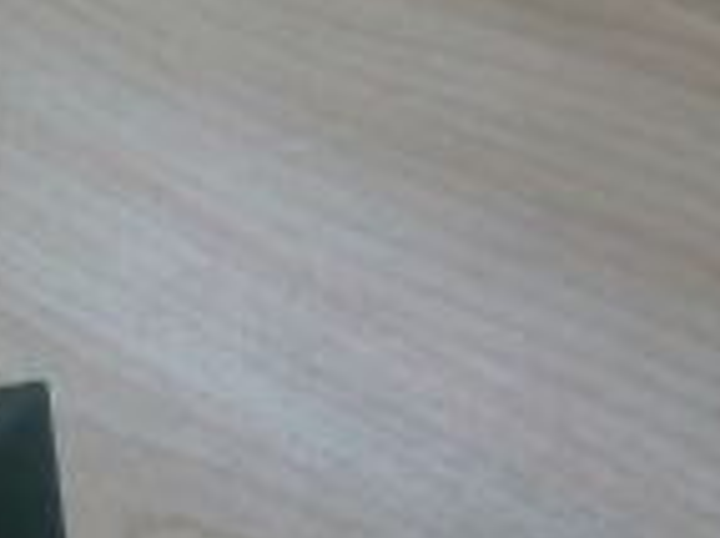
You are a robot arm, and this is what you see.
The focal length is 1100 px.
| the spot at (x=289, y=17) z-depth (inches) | 6.9 |
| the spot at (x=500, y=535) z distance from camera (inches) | 5.1 |
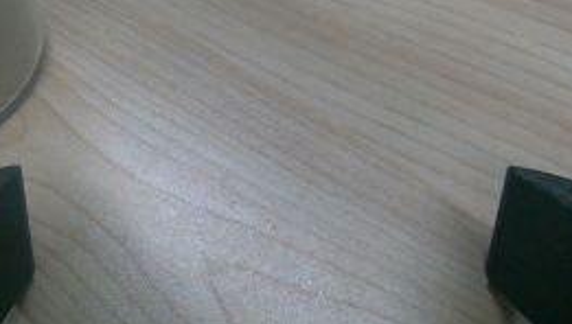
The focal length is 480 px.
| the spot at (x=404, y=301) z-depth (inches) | 3.4 |
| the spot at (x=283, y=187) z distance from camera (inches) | 3.7 |
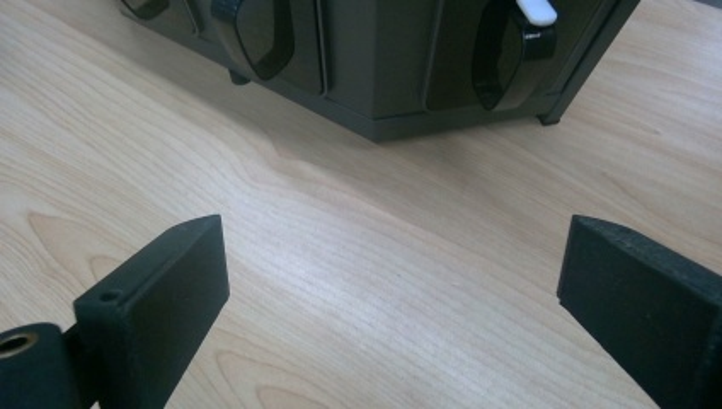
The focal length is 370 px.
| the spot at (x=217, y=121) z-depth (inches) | 9.8 |
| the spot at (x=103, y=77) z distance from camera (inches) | 10.6 |
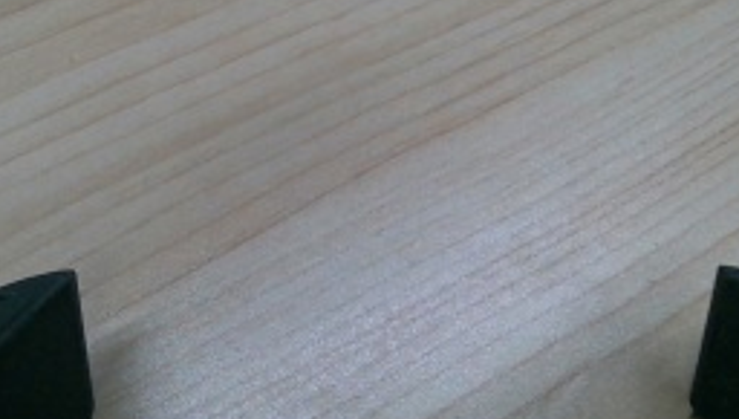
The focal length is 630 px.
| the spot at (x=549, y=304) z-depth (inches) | 5.5 |
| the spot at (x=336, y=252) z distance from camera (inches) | 5.6 |
